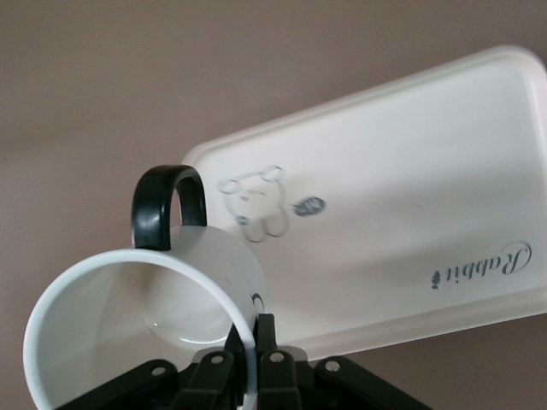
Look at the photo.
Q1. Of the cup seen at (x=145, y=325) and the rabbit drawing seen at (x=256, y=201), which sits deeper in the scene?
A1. The rabbit drawing

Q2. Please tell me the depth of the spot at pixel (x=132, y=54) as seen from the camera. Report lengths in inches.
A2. 11.5 inches

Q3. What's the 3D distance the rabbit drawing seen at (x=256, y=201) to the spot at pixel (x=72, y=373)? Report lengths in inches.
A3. 7.3 inches

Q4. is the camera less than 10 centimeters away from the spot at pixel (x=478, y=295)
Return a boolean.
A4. False

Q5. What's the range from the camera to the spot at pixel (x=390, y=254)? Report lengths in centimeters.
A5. 29.4 centimeters

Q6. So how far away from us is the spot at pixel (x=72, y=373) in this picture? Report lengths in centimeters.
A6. 15.2 centimeters

